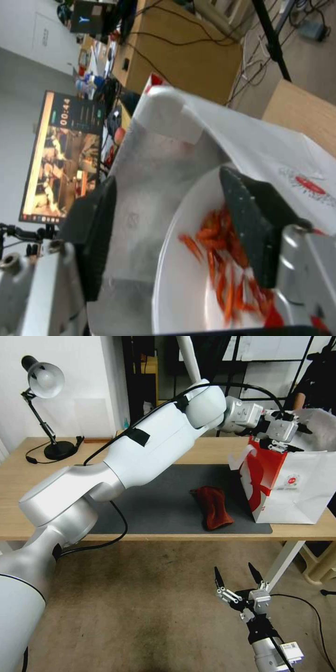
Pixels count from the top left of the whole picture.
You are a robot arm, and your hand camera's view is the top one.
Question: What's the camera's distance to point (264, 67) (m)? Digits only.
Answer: 1.52

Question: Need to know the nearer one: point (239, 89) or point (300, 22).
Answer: point (300, 22)

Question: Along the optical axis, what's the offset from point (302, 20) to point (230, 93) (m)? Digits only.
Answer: 0.53

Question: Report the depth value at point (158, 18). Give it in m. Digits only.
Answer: 1.46

